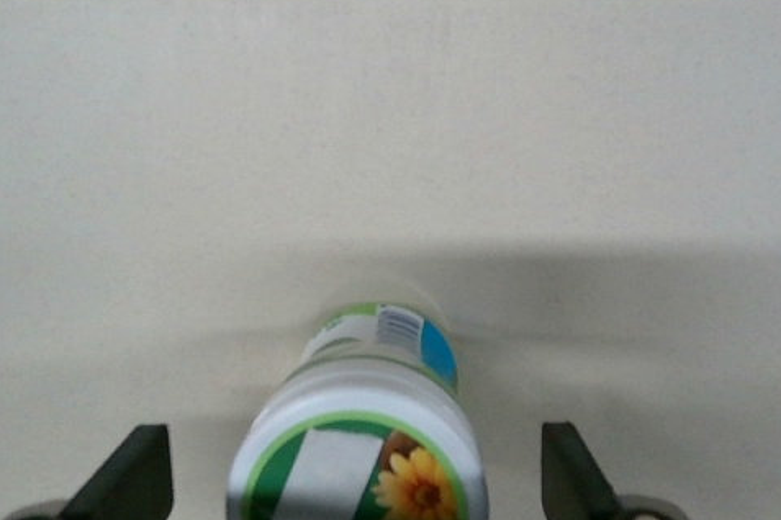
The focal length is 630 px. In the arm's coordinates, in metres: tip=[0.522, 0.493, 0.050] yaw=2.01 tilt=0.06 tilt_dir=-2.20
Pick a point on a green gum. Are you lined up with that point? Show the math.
Green gum: at (359, 481)
Spot straight below the gripper: (359, 428)
Gap right in the picture ~ 0.003 m
Gap up in the picture ~ 0.002 m
Picture right, in the arm's axes = (cos(yaw), sin(yaw)) = (cos(2.01), sin(2.01)) = (-0.425, 0.905)
Picture up, in the arm's axes = (-sin(yaw), cos(yaw)) = (-0.905, -0.425)
Move = gap right * picture right + gap up * picture up = 0.003 * (-0.425, 0.905) + 0.002 * (-0.905, -0.425) = (-0.003, 0.002) m
New position = tip + move = (0.522, 0.493) + (-0.003, 0.002) = (0.519, 0.495) m
Distance to move = sqrt((-0.003)**2 + 0.002**2) = 0.004 m
Lined up (within 0.02 m)? 0.004 < 0.02, so yes
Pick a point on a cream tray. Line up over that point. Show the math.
Cream tray: at (654, 146)
Spot straight below the gripper: (359, 428)
Gap right in the picture ~ 0.091 m
Gap up in the picture ~ 0.069 m
Picture right, in the arm's axes = (cos(yaw), sin(yaw)) = (cos(2.01), sin(2.01)) = (-0.425, 0.905)
Picture up, in the arm's axes = (-sin(yaw), cos(yaw)) = (-0.905, -0.425)
Move = gap right * picture right + gap up * picture up = 0.091 * (-0.425, 0.905) + 0.069 * (-0.905, -0.425) = (-0.101, 0.053) m
New position = tip + move = (0.522, 0.493) + (-0.101, 0.053) = (0.421, 0.546) m
Distance to move = sqrt((-0.101)**2 + 0.053**2) = 0.114 m
Already lined up (within 0.02 m)? 0.114 >= 0.02, so no
